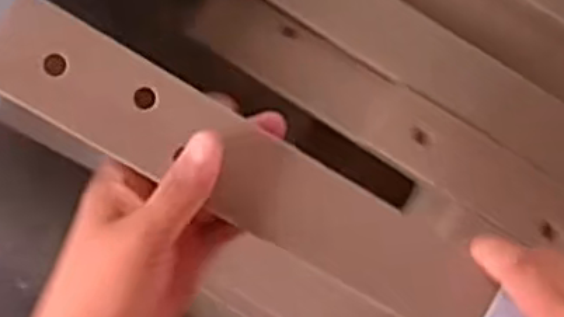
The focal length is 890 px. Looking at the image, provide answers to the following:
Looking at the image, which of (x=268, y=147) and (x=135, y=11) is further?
(x=135, y=11)

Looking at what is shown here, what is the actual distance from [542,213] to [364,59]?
17.1 cm

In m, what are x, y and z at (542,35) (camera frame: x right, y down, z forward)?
(0.188, -0.088, 0.667)

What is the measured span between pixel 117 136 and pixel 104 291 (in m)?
0.079

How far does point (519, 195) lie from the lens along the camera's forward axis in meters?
0.661

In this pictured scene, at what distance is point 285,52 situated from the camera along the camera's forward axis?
0.675 meters

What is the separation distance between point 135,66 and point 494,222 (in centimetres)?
32.9

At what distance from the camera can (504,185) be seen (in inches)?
26.05

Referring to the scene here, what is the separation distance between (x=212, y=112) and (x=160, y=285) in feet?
0.296

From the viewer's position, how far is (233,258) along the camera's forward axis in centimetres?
63.9

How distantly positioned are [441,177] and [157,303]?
293 millimetres

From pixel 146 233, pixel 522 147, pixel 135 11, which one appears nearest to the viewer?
pixel 146 233

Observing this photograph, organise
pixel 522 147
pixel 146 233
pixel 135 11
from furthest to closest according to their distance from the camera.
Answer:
pixel 135 11, pixel 522 147, pixel 146 233

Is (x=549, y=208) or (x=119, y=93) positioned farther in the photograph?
(x=549, y=208)

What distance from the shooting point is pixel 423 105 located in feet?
2.185

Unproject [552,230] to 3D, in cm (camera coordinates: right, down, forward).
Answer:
(19.5, 5.3, 65.9)

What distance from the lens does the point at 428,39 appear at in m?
0.662

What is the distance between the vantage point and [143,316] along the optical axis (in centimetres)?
43.5

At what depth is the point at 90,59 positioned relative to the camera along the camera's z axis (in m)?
0.438

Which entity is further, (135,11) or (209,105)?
(135,11)

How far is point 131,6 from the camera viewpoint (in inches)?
54.96

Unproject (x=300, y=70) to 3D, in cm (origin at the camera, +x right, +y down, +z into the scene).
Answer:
(1.4, -6.5, 67.6)
